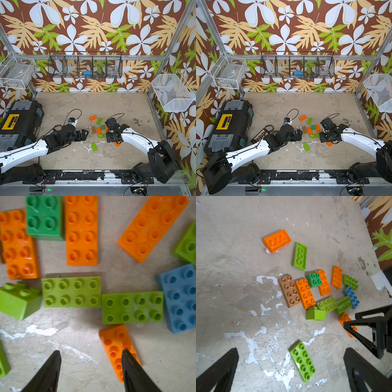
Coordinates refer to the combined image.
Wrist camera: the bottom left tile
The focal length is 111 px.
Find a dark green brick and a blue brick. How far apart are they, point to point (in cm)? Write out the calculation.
Dark green brick: pixel (44, 216), depth ≈ 10.0 cm
Blue brick: pixel (180, 299), depth ≈ 11.3 cm
Offset in the image plane ≈ 15.2 cm
Depth offset = 11.3 - 10.0 = 1.3 cm
Straight-line distance = √(offset in the image plane² + depth offset²) = √(15.2² + 1.3²) = 15.3 cm
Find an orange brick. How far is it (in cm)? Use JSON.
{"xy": [115, 343], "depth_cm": 12.4}
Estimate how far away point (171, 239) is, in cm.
11.3
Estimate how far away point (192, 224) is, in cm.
10.2
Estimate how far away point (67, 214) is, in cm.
10.5
